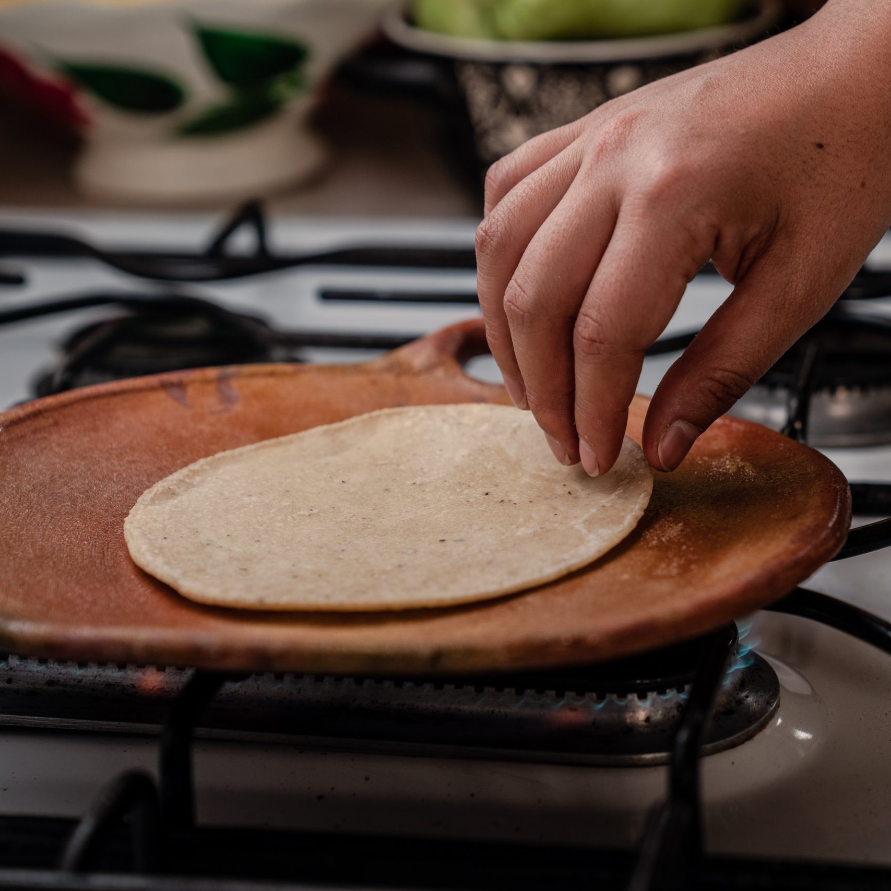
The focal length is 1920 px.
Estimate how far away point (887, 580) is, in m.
0.566
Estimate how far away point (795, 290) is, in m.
0.501
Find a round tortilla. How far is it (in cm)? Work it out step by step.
Pixel: (385, 516)
Endpoints: (124, 536), (649, 492)
Span in pixels = sqrt((649 - 124)**2 + (536 - 492)**2) = 527 px
Real span ~ 14.3 cm
Distance = focal length * real span / span in pixels = 1920 * 14.3 / 527 = 52.1 cm
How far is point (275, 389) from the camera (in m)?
0.597
